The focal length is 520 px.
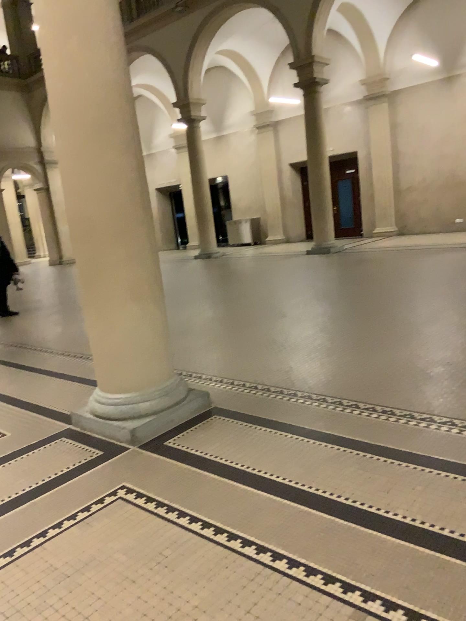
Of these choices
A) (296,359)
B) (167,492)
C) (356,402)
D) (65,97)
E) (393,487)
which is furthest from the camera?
(296,359)

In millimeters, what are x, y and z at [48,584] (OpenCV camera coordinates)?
(-732, 1121, 2062)

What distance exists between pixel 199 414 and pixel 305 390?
82 centimetres

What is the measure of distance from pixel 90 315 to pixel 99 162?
0.97 m

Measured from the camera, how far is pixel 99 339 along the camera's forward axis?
3.41 metres

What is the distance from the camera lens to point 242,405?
3.75 meters

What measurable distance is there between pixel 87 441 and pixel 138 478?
0.69 meters

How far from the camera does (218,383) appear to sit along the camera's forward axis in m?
4.23

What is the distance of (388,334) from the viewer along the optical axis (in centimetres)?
495

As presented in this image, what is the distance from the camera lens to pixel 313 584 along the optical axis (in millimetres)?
1890

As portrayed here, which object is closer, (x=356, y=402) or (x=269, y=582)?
(x=269, y=582)

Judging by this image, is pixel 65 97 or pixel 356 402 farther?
pixel 356 402

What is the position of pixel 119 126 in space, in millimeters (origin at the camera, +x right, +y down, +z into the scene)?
(-698, -1098, 3195)

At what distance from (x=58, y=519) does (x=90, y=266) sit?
1506 millimetres

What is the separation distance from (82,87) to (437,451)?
2894mm

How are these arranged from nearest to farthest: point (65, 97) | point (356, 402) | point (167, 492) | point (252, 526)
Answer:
1. point (252, 526)
2. point (167, 492)
3. point (65, 97)
4. point (356, 402)

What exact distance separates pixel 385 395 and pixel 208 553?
1913 mm

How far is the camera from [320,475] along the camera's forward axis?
2637mm

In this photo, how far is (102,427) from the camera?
11.4 feet

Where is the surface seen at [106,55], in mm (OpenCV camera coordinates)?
(-751, -1489, 3102)

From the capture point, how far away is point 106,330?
3379mm

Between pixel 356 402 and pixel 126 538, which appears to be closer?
pixel 126 538

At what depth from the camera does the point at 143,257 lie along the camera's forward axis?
3348mm
